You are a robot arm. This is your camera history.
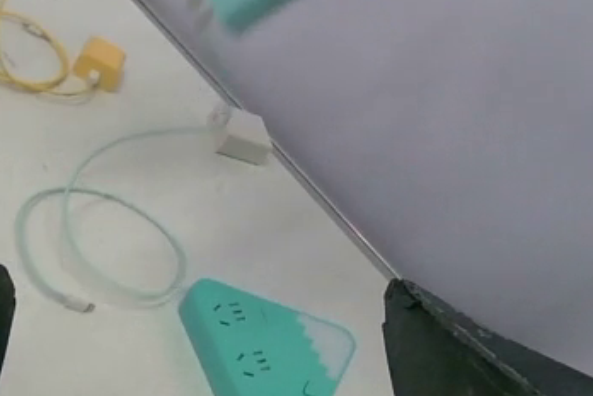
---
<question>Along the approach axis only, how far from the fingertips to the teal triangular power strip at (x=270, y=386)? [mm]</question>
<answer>about 120 mm</answer>
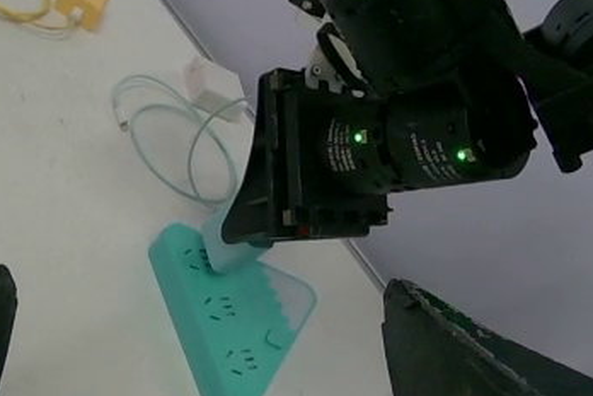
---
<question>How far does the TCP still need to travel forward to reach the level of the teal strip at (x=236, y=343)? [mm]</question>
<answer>about 146 mm</answer>
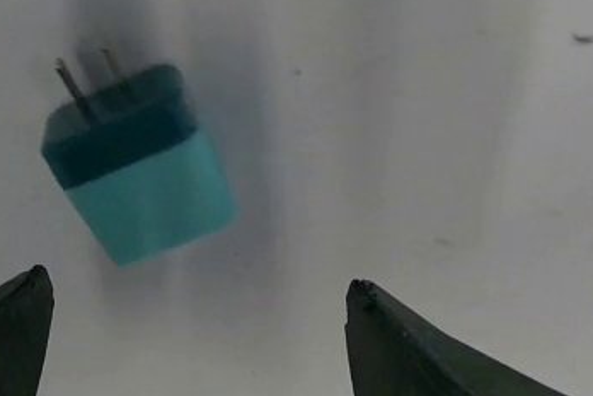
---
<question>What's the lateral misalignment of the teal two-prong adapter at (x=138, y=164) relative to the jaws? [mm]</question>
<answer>17 mm to the left</answer>
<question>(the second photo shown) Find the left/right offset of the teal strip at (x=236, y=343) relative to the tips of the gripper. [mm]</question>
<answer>12 mm to the right</answer>
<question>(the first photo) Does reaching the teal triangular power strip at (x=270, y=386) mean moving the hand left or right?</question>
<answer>right</answer>
